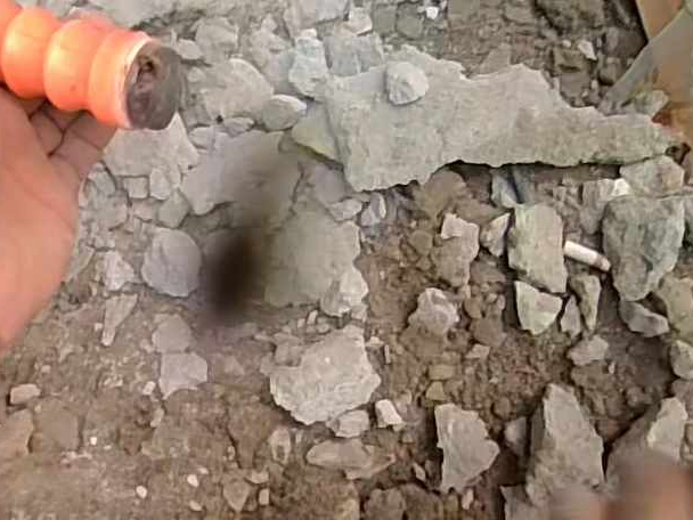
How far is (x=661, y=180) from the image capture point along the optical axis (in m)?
0.375

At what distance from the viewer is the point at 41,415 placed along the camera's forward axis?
36.0 centimetres

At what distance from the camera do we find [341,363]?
35.2 cm

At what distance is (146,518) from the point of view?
0.353 metres

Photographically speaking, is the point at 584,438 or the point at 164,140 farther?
the point at 164,140

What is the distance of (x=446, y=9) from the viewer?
40.1cm

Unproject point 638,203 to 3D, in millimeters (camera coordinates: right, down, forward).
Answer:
(153, -30, 364)

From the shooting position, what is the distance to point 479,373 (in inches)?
14.60

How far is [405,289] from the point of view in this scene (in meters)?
0.373

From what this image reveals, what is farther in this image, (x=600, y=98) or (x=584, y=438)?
(x=600, y=98)

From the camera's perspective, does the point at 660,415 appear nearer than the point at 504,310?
Yes

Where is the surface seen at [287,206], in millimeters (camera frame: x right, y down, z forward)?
(-33, -30, 386)

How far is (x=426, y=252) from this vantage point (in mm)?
363

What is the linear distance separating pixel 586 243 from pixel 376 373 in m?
0.134

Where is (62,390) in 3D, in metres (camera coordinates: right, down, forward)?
(-0.156, 0.071, 0.369)

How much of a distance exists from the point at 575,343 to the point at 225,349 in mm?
187

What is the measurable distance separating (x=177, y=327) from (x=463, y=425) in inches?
6.28

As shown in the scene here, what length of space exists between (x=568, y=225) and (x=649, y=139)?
62 millimetres

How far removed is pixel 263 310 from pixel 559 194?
175 mm

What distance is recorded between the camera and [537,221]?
1.190 feet
